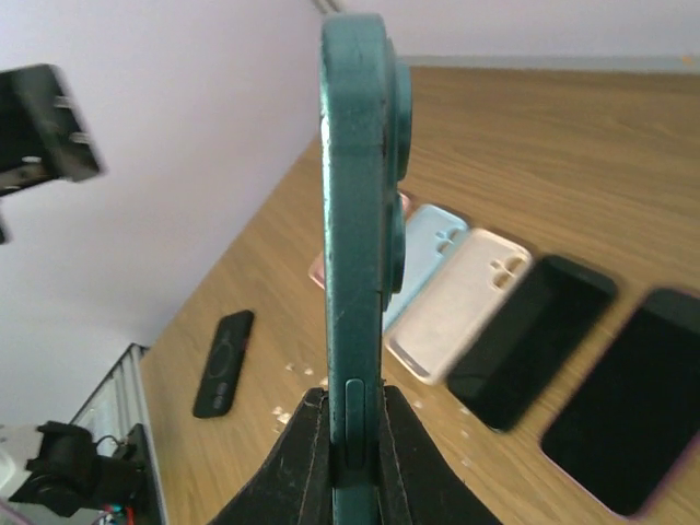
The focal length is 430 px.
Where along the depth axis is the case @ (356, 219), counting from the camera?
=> 5.1 cm.
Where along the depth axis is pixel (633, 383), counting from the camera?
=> 28.0 cm.
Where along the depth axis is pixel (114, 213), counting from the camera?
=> 72.6 cm.
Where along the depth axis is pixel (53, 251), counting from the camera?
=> 70.3 cm.
